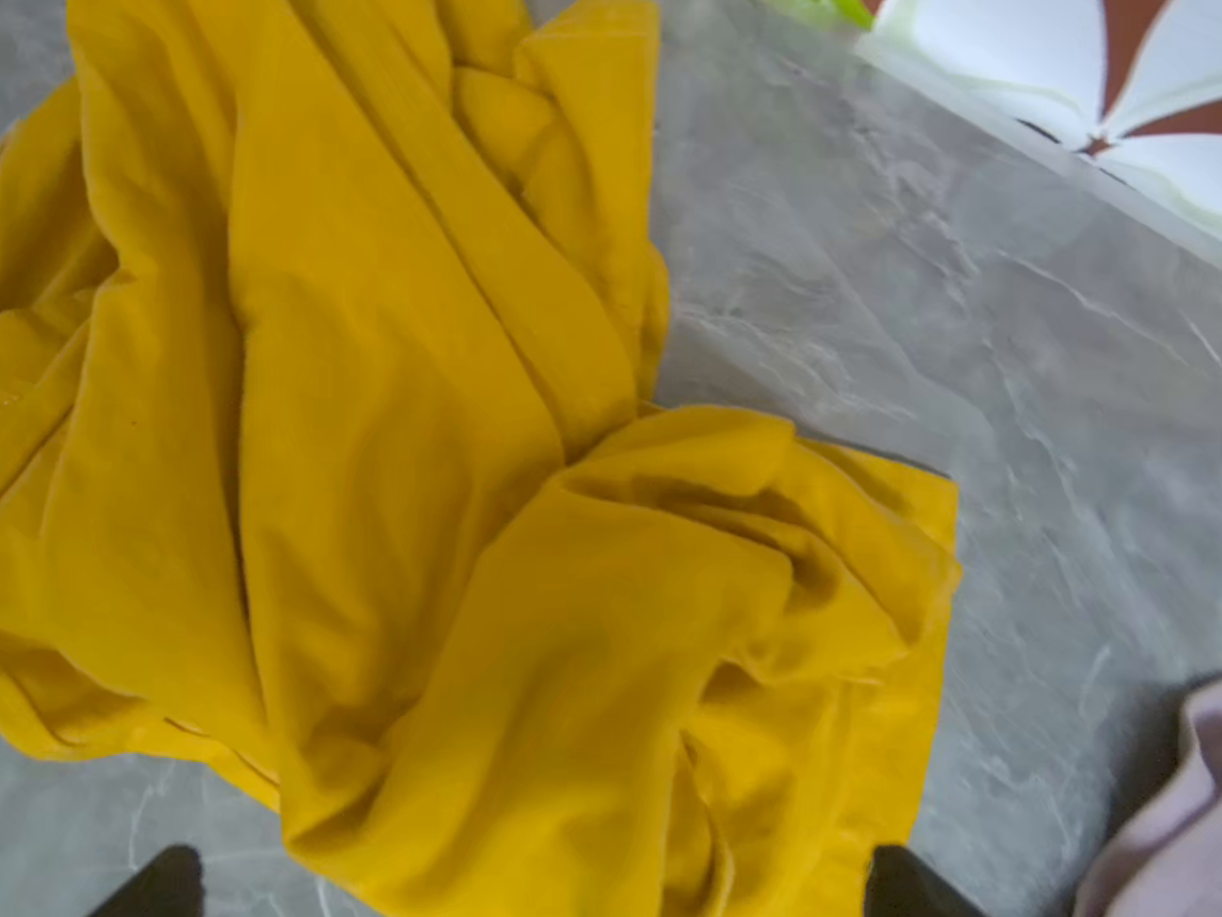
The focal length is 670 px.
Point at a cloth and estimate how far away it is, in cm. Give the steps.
Position in the image: (340, 544)
Endpoints: (314, 869), (657, 22)
Size in the image = sqrt((657 - 314)^2 + (869 - 22)^2) = 914 px
Actual size: about 24.9 cm
Distance = focal length * actual size / size in the image = 670 * 24.9 / 914 = 18.3 cm
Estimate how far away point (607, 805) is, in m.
0.137
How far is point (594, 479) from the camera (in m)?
0.173
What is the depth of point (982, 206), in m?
0.272
